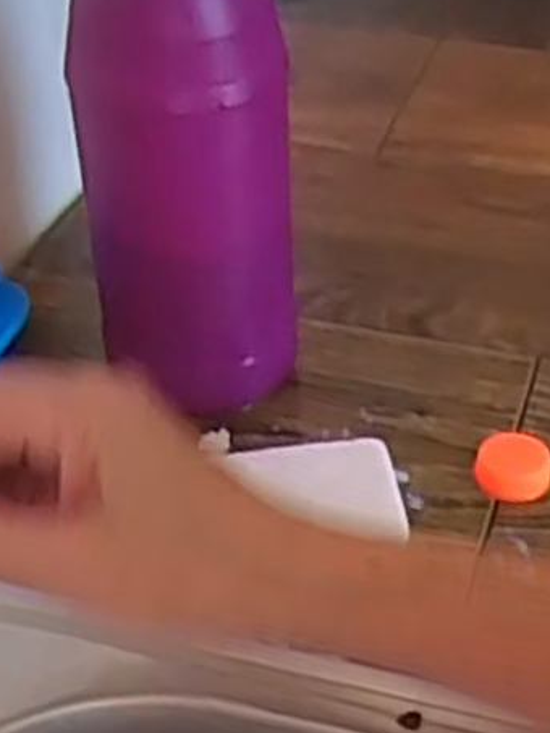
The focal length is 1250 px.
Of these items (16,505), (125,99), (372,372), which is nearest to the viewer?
(16,505)

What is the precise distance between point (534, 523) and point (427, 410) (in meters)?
0.084

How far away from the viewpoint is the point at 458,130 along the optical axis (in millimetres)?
792

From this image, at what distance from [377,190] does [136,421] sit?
40.9 centimetres

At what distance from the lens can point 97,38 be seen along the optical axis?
0.470 m

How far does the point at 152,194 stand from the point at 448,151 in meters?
0.313

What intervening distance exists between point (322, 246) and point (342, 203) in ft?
0.177

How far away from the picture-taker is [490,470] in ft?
1.715

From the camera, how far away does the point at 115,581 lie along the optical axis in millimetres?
347

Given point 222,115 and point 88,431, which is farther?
point 222,115

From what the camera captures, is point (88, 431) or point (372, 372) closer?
point (88, 431)

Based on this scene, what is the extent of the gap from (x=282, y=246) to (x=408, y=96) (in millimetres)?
322

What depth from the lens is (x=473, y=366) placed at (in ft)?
1.954

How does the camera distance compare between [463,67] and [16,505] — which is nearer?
[16,505]

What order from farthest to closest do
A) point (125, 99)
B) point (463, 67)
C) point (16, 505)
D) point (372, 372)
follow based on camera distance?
point (463, 67), point (372, 372), point (125, 99), point (16, 505)

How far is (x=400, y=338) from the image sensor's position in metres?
0.615

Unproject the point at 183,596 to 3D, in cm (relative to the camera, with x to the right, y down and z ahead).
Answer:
(-2.6, 6.4, 34.6)

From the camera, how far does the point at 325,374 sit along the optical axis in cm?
59.3

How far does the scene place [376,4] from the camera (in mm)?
986

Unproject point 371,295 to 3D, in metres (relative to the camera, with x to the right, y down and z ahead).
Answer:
(0.049, -0.035, 0.643)

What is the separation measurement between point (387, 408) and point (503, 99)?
33.3cm

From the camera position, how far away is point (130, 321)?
554mm

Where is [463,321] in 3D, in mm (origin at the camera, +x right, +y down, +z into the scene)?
(93, -22, 625)
